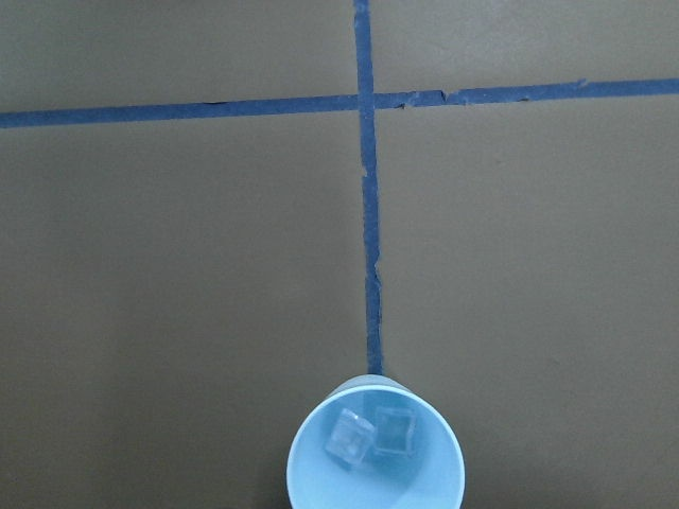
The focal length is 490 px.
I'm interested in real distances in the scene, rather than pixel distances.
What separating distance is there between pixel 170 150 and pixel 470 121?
189 mm

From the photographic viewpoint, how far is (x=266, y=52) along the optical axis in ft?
1.021

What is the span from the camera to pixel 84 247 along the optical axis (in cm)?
30.8

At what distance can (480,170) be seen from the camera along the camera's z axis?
302mm

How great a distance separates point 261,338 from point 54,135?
0.610 feet

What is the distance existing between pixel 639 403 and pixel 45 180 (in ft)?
1.280

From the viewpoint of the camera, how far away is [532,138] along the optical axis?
302 mm

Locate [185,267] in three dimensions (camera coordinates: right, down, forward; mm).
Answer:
(-97, 9, 305)

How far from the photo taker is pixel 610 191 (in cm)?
29.9

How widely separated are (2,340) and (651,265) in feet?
1.320

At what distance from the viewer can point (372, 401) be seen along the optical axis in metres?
0.290

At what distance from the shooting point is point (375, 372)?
29.8 cm

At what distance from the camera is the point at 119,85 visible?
0.313 metres

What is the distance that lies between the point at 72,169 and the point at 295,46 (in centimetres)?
16.1

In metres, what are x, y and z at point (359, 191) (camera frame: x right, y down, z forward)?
(0.011, -0.038, 0.304)

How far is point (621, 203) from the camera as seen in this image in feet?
0.978

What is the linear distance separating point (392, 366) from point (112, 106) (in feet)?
0.787

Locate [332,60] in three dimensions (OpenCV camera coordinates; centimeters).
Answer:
(-0.5, -12.1, 31.0)
